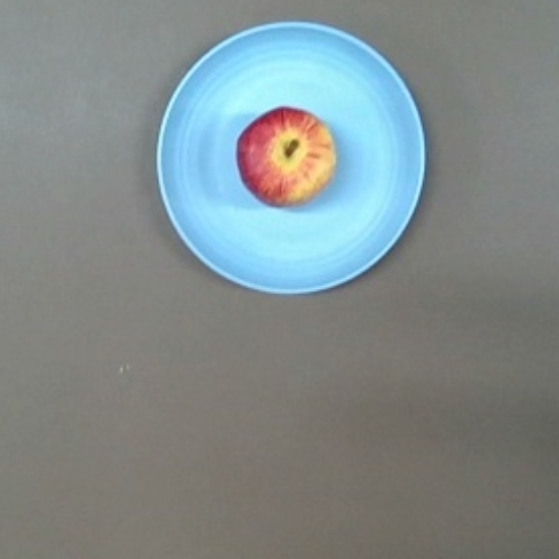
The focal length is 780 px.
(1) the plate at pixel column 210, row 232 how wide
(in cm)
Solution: Approximately 20 cm
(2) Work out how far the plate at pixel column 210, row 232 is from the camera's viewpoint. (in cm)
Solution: Approximately 60 cm
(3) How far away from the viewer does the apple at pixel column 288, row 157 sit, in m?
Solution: Approximately 0.53 m
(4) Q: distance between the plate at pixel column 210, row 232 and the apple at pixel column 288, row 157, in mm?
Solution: Approximately 99 mm
